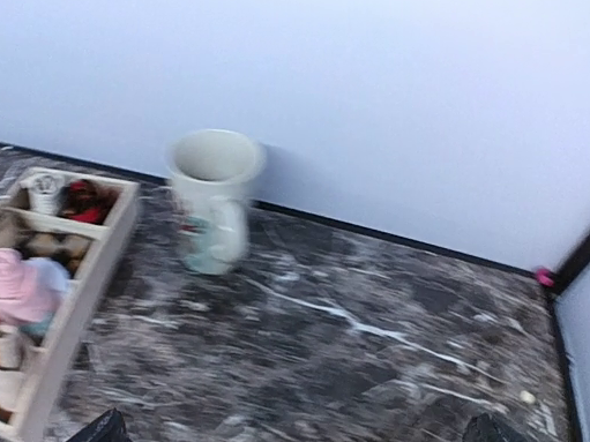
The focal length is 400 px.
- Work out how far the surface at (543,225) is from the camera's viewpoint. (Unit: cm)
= 49.7
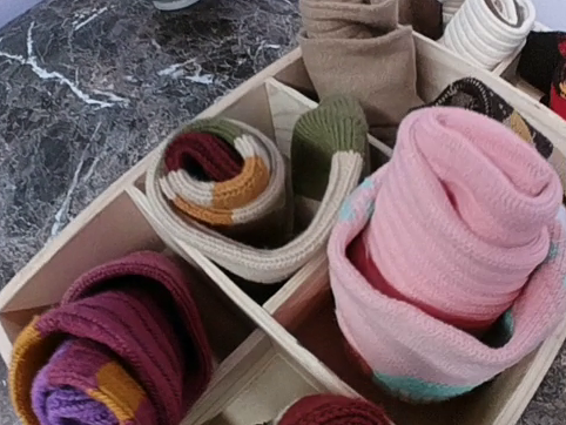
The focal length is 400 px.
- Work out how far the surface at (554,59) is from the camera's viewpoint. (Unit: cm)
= 15.7
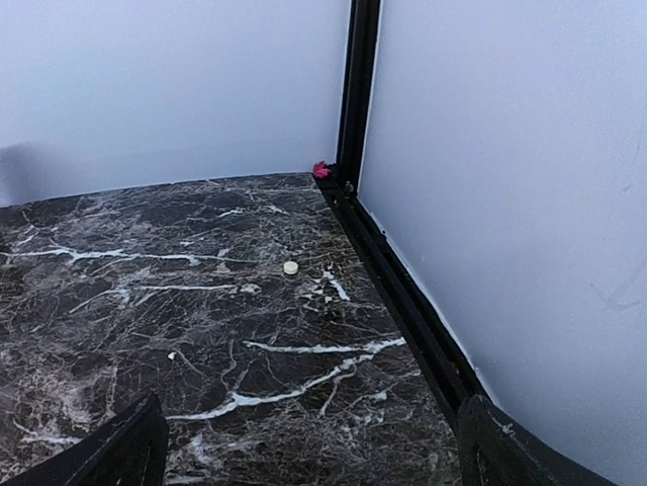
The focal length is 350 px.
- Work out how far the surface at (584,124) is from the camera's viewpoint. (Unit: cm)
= 15.8
